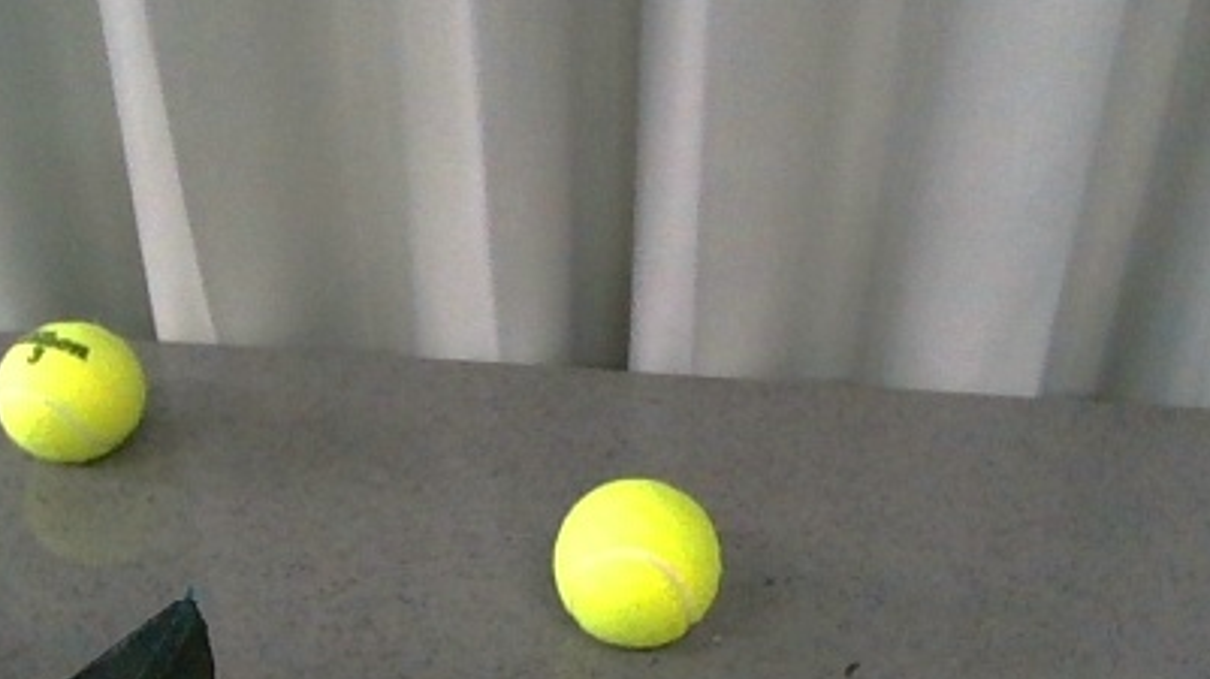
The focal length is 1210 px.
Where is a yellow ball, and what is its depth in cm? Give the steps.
Position in the image: (67, 387)
Edge pixels: (69, 321), (69, 460)
Size in the image = 460 - 321 = 139 px
Real size ~ 6.7 cm
Distance from the camera = focal length * real size / size in the image = 1210 * 6.7 / 139 = 58.3 cm
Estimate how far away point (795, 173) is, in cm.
63.5
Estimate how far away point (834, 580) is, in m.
0.534
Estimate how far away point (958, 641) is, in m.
0.501
